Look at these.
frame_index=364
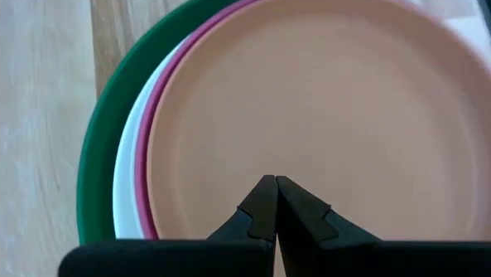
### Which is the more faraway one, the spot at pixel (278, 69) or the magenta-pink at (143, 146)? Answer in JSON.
{"answer": "spot at pixel (278, 69)"}

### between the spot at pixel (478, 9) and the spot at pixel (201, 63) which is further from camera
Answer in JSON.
{"answer": "spot at pixel (478, 9)"}

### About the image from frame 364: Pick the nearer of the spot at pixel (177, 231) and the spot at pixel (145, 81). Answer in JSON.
{"answer": "spot at pixel (177, 231)"}

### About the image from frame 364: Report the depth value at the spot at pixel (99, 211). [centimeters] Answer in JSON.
{"answer_cm": 15}

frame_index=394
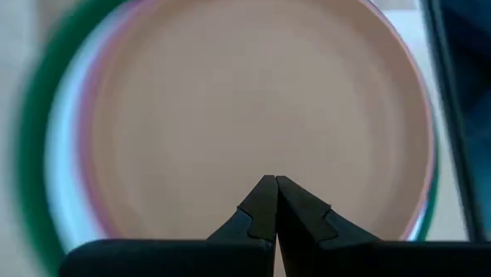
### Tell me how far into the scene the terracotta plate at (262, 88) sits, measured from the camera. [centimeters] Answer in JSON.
{"answer_cm": 17}

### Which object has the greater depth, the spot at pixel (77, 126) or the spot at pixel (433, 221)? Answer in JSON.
{"answer": "spot at pixel (433, 221)"}

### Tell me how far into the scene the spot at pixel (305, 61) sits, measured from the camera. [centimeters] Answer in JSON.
{"answer_cm": 17}

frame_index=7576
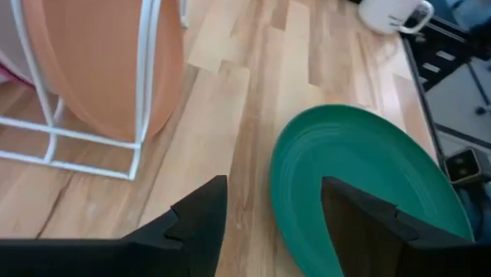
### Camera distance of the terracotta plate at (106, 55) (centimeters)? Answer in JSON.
{"answer_cm": 22}

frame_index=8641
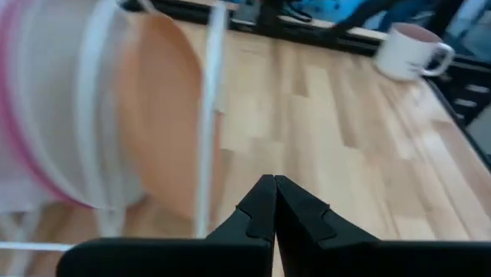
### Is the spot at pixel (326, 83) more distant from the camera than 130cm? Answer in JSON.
{"answer": false}

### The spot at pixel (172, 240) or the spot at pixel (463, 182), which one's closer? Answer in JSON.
{"answer": "spot at pixel (172, 240)"}

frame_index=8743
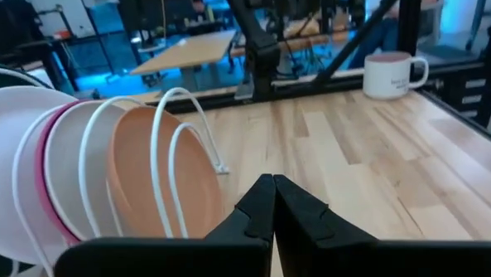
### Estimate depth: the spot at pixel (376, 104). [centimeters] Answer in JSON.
{"answer_cm": 71}

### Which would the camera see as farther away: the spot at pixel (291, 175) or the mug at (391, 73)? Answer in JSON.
{"answer": "mug at (391, 73)"}

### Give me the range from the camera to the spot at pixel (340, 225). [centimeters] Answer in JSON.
{"answer_cm": 6}

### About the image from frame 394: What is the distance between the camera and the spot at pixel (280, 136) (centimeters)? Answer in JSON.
{"answer_cm": 16}

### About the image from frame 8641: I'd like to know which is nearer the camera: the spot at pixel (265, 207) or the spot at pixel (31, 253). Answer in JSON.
{"answer": "spot at pixel (265, 207)"}

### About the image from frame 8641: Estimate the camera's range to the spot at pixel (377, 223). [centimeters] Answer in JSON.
{"answer_cm": 31}

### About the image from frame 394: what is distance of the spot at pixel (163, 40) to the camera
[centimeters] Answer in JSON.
{"answer_cm": 16}

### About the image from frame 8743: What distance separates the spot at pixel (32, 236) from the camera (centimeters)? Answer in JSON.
{"answer_cm": 28}

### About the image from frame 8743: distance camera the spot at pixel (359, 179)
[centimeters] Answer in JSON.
{"answer_cm": 47}

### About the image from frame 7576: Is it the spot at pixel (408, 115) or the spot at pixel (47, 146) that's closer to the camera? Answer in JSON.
{"answer": "spot at pixel (47, 146)"}

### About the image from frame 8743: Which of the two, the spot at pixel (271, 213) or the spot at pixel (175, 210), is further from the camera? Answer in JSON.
{"answer": "spot at pixel (175, 210)"}

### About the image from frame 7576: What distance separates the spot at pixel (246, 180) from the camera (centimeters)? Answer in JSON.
{"answer_cm": 30}

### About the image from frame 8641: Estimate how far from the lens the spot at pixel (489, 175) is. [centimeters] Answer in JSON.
{"answer_cm": 40}

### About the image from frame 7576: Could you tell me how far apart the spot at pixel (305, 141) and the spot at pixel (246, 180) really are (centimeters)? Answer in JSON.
{"answer_cm": 10}

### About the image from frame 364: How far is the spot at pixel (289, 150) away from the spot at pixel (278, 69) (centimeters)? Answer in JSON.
{"answer_cm": 5}

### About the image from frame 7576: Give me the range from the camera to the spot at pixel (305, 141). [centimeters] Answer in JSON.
{"answer_cm": 34}

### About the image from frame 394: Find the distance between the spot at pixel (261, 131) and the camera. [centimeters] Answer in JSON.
{"answer_cm": 16}

